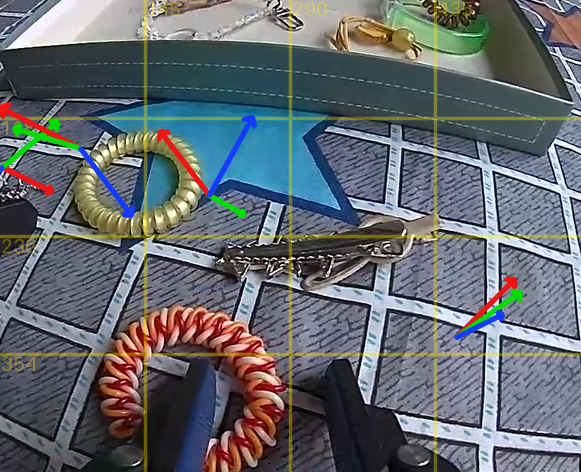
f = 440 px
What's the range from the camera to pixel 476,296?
That's 0.145 metres.
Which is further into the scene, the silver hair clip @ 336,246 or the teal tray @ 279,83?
The teal tray is further away.
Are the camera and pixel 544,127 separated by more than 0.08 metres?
Yep.
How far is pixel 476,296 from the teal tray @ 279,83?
I'd say 0.119 metres.
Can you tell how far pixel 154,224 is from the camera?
Roughly 0.150 metres from the viewpoint.
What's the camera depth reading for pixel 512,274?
Roughly 0.150 metres from the viewpoint.
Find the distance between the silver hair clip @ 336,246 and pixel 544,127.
~0.122 metres
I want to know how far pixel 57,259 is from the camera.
0.146 metres.
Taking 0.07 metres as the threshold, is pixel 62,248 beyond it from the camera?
Yep.
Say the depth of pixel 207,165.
About 0.174 metres.
